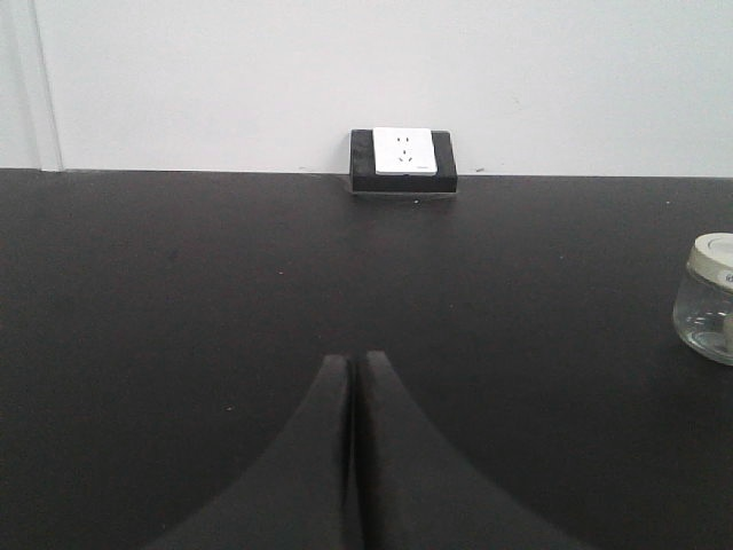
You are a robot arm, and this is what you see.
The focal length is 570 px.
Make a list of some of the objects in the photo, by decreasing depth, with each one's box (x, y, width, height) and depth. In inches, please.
- white power outlet: [372, 127, 66, 48]; 31.6 in
- clear glass jar: [673, 234, 60, 132]; 16.4 in

